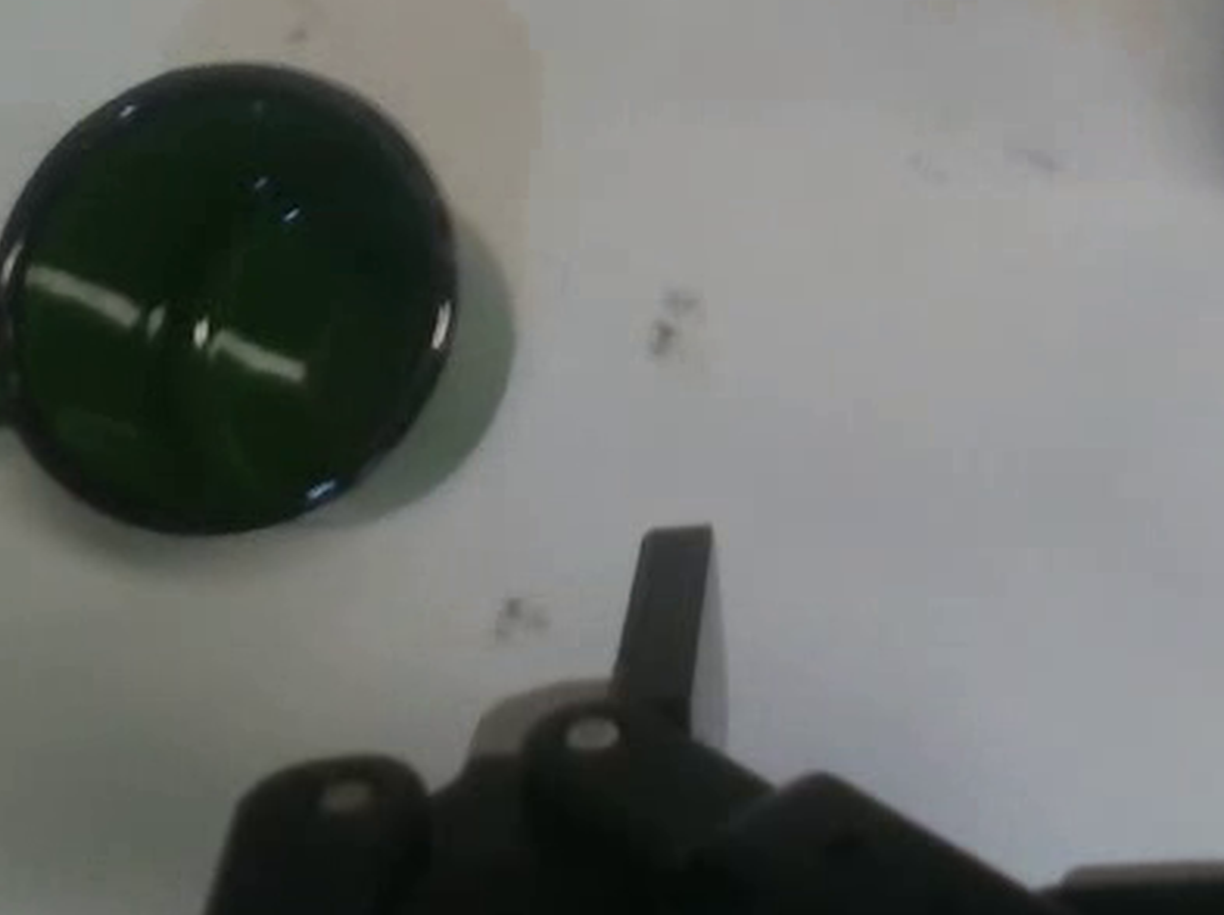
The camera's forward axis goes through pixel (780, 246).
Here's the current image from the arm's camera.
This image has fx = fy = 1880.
What is the position of the green cup in inches, measured from the camera along the axes x right, y down, z forward? (-4.7, 0.4, 15.9)
